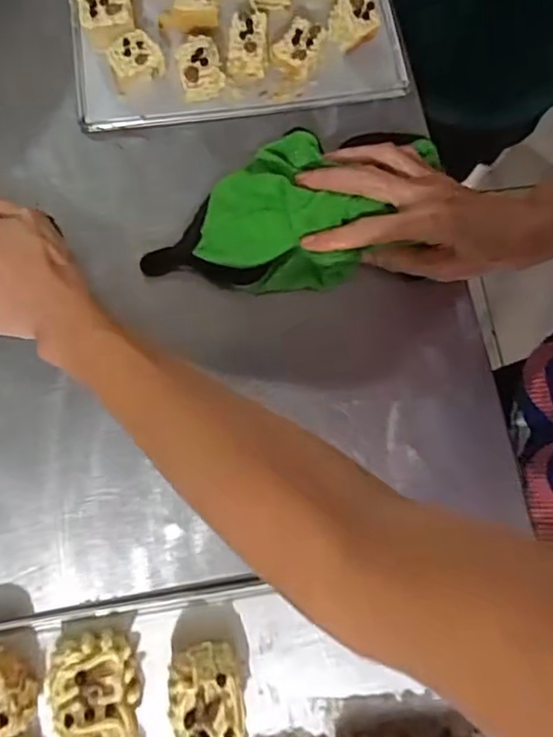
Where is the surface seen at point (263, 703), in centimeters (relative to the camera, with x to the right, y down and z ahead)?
(-1.4, 18.2, 39.4)

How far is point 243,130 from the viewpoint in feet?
1.364

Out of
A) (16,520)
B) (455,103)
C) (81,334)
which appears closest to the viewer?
(81,334)

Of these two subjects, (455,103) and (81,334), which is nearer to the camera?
(81,334)

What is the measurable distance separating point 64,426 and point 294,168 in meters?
0.232

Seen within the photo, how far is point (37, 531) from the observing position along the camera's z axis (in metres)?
0.378

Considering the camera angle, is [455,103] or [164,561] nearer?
[164,561]

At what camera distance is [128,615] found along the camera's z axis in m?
0.384

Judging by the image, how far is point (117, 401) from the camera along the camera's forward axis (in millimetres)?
320

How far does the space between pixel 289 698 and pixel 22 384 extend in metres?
0.243

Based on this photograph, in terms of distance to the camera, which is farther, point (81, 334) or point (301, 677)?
point (301, 677)

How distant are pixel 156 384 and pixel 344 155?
207 millimetres

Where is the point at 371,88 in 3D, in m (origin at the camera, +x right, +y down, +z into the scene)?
(0.071, -0.215, 0.428)

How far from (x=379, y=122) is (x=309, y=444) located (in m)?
0.269

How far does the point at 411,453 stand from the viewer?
41.4cm

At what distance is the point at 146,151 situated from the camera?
0.408 metres

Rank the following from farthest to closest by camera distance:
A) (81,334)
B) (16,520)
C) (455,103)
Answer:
(455,103)
(16,520)
(81,334)

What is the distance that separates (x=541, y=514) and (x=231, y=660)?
0.458 metres

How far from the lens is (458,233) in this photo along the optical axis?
38.3cm

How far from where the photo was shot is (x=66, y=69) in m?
0.403

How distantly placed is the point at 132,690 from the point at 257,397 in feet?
0.580

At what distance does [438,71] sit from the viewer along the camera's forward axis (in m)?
0.673

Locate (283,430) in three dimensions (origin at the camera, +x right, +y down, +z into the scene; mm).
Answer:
(0, 24, 290)
